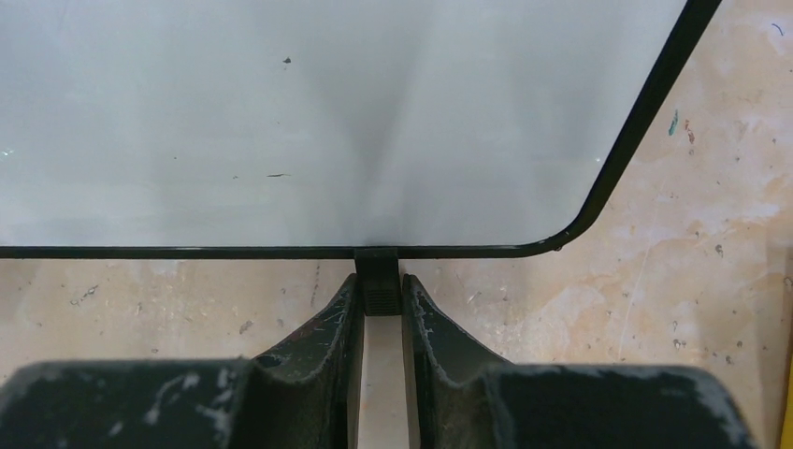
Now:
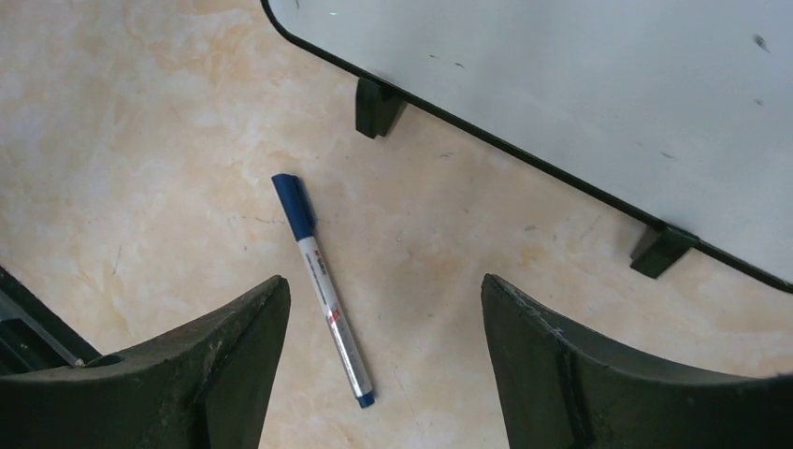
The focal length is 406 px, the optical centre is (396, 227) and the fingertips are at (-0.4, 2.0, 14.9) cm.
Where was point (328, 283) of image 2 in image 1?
out of view
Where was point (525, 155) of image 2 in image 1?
[170, 251]
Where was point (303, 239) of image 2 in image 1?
out of view
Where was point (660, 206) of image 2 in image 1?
[349, 236]
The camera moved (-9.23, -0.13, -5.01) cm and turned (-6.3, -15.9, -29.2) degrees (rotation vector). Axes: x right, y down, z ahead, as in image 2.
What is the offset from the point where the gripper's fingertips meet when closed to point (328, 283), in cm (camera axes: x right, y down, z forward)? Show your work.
In image 1: out of view, so can't triangulate
Depth ≈ 23.2 cm
Right of the camera = (x - centre x) × depth / focal length = (328 - 396) × 23.2 / 406 = -3.9 cm
Down from the camera = (y - centre y) × depth / focal length = (283 - 227) × 23.2 / 406 = 3.2 cm
From the fingertips = (right, down, depth) - fingertips = (-3.9, 3.2, 23.2) - (-0.4, 2.0, 14.9) = (-3.5, 1.2, 8.3) cm
Between the fingers? no
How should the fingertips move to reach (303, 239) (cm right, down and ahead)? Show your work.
In image 1: out of view, so can't triangulate
Depth ≈ 23.2 cm
Right of the camera = (x - centre x) × depth / focal length = (303 - 396) × 23.2 / 406 = -5.3 cm
Down from the camera = (y - centre y) × depth / focal length = (239 - 227) × 23.2 / 406 = 0.7 cm
From the fingertips = (right, down, depth) - fingertips = (-5.3, 0.7, 23.2) - (-0.4, 2.0, 14.9) = (-4.9, -1.3, 8.3) cm
Between the fingers? no
